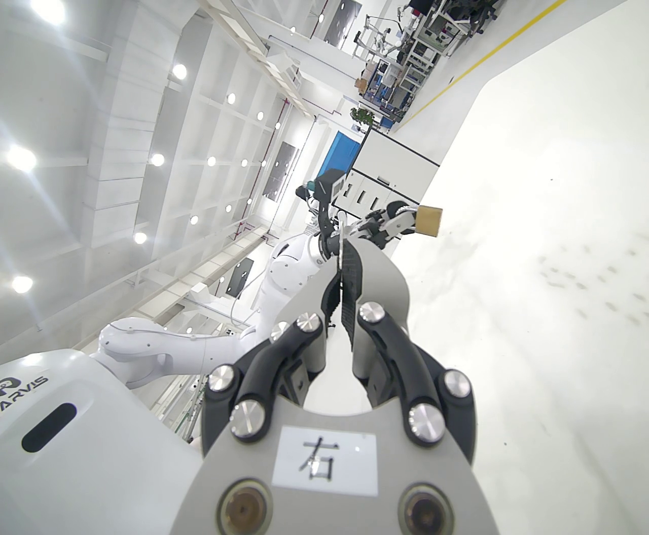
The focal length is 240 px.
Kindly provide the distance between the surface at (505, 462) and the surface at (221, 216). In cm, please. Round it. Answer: around 582 cm
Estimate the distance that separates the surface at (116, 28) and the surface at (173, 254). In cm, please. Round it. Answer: around 326 cm
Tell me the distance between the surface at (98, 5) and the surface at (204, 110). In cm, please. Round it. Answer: around 179 cm
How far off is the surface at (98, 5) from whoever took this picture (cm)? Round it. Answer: around 197 cm
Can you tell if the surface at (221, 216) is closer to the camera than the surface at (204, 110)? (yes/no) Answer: no
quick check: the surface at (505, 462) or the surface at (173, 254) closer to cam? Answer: the surface at (505, 462)
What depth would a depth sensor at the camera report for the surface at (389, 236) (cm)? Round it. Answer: around 36 cm
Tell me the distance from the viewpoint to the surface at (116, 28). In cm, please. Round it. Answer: around 223 cm
